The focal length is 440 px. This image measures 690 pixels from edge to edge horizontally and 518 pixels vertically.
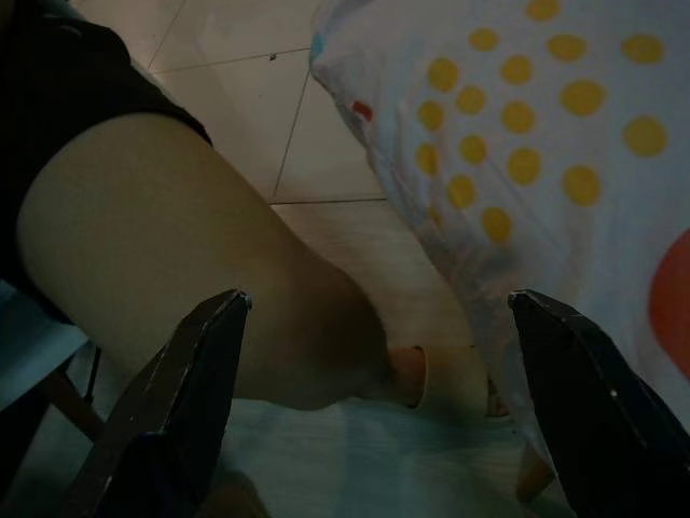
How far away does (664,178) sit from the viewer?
0.496ft

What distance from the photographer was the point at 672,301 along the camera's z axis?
0.143 metres

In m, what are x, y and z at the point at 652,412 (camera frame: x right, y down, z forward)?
(0.047, 0.024, 0.068)

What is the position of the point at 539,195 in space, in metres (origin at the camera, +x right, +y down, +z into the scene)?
(0.075, -0.025, 0.175)

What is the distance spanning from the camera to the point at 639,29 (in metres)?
0.168

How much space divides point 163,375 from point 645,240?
0.511 feet

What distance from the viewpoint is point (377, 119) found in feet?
0.789

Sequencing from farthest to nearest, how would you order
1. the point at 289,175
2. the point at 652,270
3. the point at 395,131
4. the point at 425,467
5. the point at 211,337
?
the point at 289,175 → the point at 425,467 → the point at 395,131 → the point at 652,270 → the point at 211,337

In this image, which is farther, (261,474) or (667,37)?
(261,474)

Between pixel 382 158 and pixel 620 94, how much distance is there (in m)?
0.117

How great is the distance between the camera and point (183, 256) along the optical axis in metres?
0.233

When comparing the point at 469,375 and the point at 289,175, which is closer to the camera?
the point at 469,375

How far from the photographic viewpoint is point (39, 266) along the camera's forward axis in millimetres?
250

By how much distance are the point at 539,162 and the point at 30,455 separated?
3.678 ft

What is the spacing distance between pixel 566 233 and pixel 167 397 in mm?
151

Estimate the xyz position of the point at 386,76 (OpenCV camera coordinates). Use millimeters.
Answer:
(19, -98, 235)

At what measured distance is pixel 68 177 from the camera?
239 millimetres

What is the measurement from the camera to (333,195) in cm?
95.0

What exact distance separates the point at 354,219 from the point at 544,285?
0.720m

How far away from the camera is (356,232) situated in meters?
0.868

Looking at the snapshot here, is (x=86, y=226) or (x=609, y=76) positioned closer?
(x=609, y=76)

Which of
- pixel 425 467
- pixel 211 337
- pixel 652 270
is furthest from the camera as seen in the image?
pixel 425 467

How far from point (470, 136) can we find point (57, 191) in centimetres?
21.9
